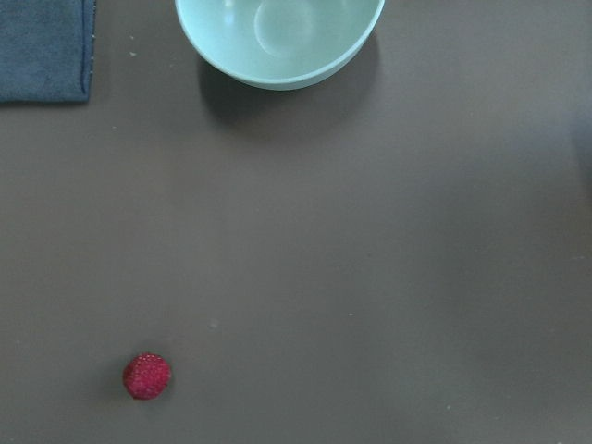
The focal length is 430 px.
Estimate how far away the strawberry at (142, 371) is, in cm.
30.7
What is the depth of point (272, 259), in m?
0.317
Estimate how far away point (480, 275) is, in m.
0.298
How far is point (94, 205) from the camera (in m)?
0.336
